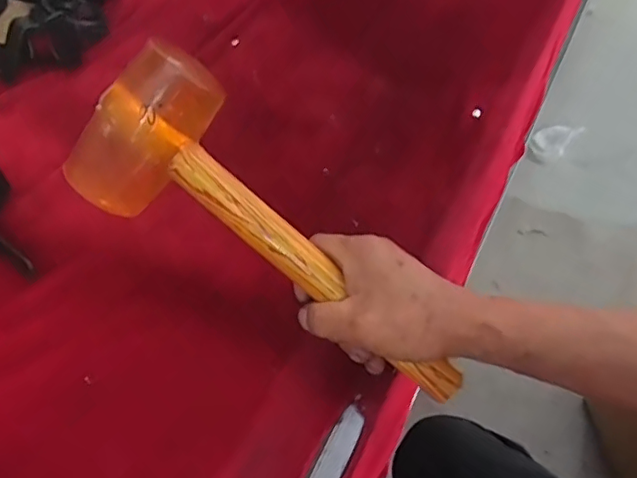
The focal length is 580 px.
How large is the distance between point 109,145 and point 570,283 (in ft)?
3.725

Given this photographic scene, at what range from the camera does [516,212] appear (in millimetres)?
1320

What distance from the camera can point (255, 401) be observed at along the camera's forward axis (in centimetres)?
43.0

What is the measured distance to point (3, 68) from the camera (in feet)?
2.041

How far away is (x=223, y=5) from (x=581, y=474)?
3.127 ft

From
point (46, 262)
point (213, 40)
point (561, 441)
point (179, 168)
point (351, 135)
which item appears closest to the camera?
point (179, 168)

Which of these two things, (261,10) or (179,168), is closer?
(179,168)

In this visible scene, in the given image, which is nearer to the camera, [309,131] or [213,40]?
[309,131]

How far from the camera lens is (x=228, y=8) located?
69.0 cm

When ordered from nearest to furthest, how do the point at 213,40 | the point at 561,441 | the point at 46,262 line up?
1. the point at 46,262
2. the point at 213,40
3. the point at 561,441

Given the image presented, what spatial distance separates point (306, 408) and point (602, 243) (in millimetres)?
995

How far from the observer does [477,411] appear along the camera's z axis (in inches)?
41.67

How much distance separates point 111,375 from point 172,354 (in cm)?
4.8

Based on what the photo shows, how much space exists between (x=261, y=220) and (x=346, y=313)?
0.090m

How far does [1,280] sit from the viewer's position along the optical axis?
0.485m

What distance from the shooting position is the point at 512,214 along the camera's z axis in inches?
52.30

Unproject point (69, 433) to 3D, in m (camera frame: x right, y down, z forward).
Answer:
(-0.182, 0.142, 0.425)

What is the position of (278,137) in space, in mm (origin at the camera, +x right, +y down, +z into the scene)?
(-41, -103, 592)

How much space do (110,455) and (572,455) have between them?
86.8cm

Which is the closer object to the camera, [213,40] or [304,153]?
[304,153]

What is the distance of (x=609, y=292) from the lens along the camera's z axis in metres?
1.278

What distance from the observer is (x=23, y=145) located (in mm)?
575

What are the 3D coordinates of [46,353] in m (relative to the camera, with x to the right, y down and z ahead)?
(-0.211, 0.089, 0.451)
